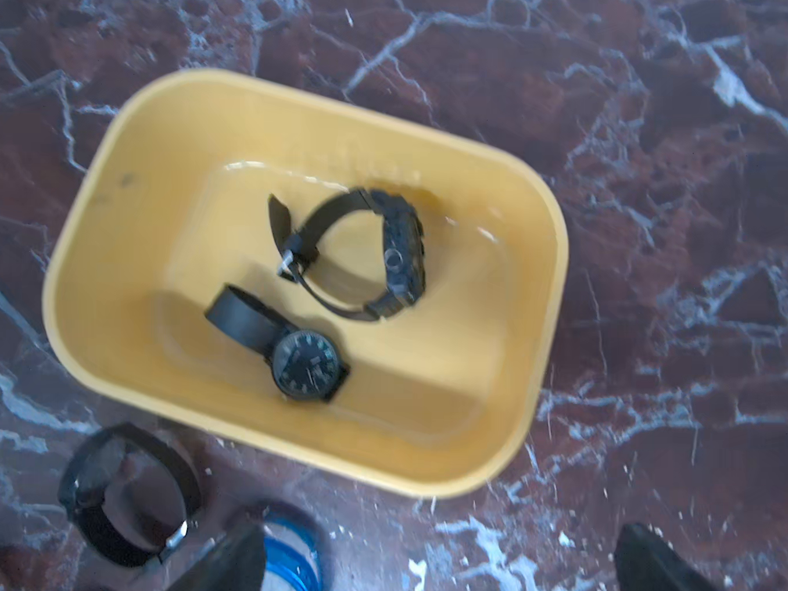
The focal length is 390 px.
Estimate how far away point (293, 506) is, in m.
0.24
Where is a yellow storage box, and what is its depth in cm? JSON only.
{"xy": [132, 237], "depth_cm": 22.8}
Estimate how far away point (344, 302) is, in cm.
25.4
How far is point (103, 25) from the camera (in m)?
0.29
